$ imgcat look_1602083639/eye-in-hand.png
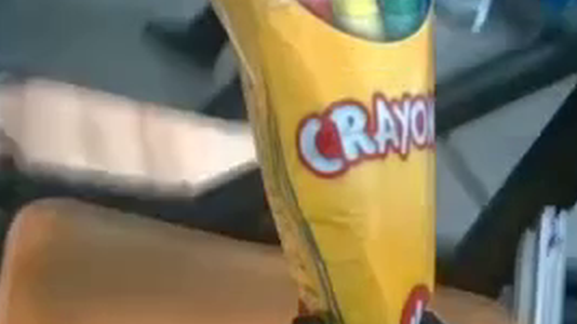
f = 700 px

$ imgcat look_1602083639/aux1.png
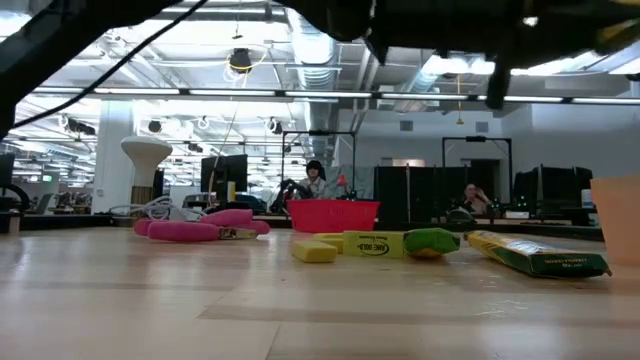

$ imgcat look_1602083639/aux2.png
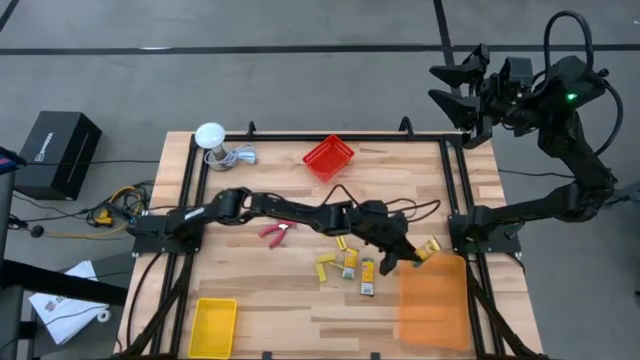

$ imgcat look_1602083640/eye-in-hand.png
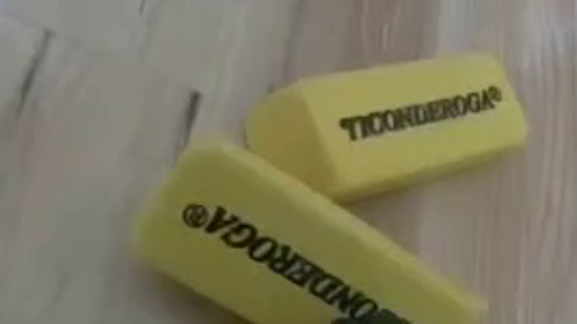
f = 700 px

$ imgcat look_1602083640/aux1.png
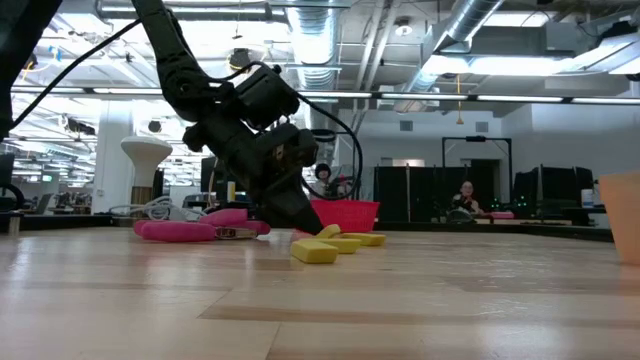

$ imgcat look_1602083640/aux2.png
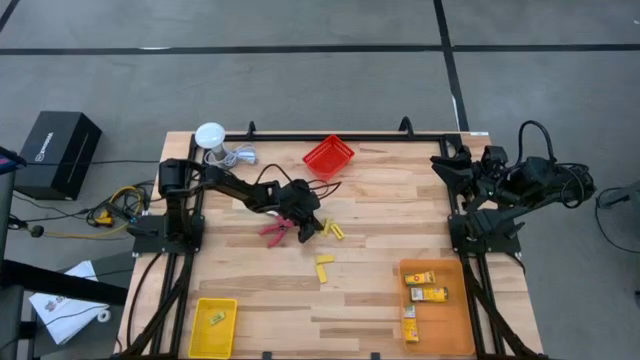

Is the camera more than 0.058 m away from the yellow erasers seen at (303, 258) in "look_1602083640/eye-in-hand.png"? yes
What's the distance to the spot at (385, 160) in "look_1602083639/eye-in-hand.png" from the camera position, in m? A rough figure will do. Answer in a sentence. The camera sees the spot at (385, 160) in "look_1602083639/eye-in-hand.png" at a depth of 0.09 m.
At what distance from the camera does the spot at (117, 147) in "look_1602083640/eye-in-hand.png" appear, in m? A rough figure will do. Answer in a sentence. The spot at (117, 147) in "look_1602083640/eye-in-hand.png" has a depth from the camera of 0.12 m.
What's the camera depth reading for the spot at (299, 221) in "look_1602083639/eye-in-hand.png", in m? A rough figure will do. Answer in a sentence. The spot at (299, 221) in "look_1602083639/eye-in-hand.png" has a depth from the camera of 0.09 m.
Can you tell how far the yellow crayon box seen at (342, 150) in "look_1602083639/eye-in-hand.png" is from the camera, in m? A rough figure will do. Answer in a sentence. The camera sees the yellow crayon box seen at (342, 150) in "look_1602083639/eye-in-hand.png" at a depth of 0.09 m.
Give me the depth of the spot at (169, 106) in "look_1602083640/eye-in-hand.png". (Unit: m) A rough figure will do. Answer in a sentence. The spot at (169, 106) in "look_1602083640/eye-in-hand.png" is at a depth of 0.13 m.
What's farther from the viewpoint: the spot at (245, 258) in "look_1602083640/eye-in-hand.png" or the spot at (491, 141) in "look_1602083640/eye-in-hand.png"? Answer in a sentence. Of the spot at (245, 258) in "look_1602083640/eye-in-hand.png" and the spot at (491, 141) in "look_1602083640/eye-in-hand.png", the one farther from the camera is the spot at (491, 141) in "look_1602083640/eye-in-hand.png".
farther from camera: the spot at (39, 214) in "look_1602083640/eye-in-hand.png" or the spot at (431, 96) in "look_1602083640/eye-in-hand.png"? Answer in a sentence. Between the spot at (39, 214) in "look_1602083640/eye-in-hand.png" and the spot at (431, 96) in "look_1602083640/eye-in-hand.png", the more distant from the lens is the spot at (431, 96) in "look_1602083640/eye-in-hand.png".
